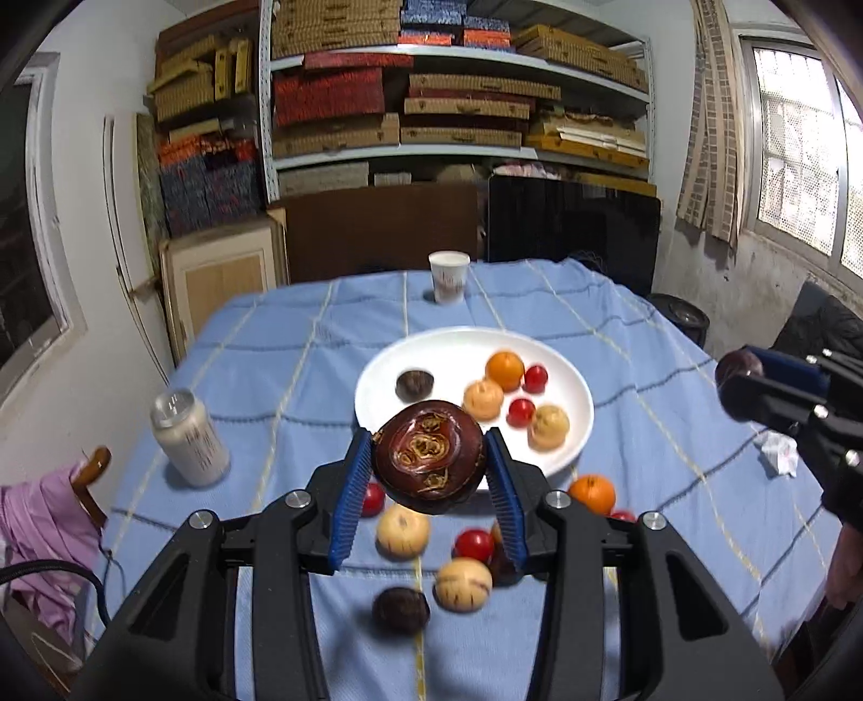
1. If the drink can at (189, 440) and the dark brown mangosteen at (429, 459) were both pushed rightward across the camera's view, which of the drink can at (189, 440) or the dark brown mangosteen at (429, 459) would be in the lead?
the dark brown mangosteen
2. Which direction word would mislead someone about where the paper cup at (449, 275) is relative to the drink can at (189, 440), left or right?
left
3. When painting this scene from back to front, would the drink can at (189, 440) be painted after the dark brown mangosteen at (429, 459)?
no
4. To get the paper cup at (449, 275) sharp after focusing on the drink can at (189, 440), would the focus have to move closer in?
no
